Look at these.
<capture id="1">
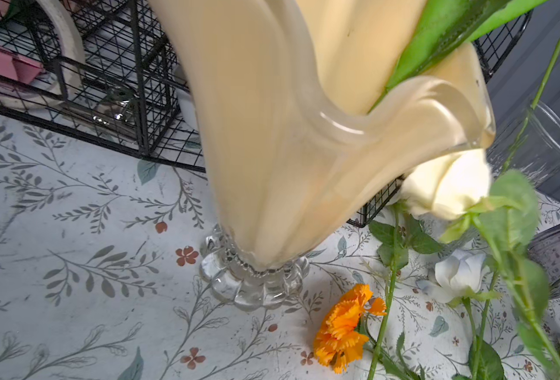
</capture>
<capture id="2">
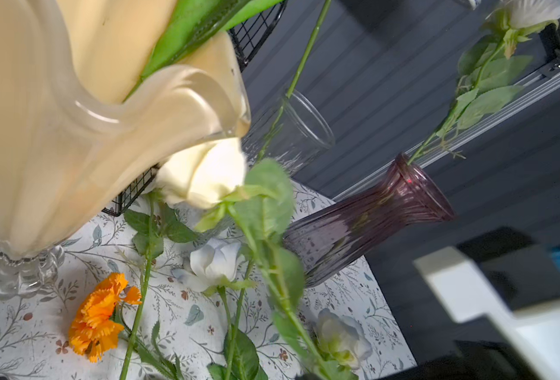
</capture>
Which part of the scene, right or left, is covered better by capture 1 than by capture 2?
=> left
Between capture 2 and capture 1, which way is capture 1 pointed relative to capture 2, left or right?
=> left
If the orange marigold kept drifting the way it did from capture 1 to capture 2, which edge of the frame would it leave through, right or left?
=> left
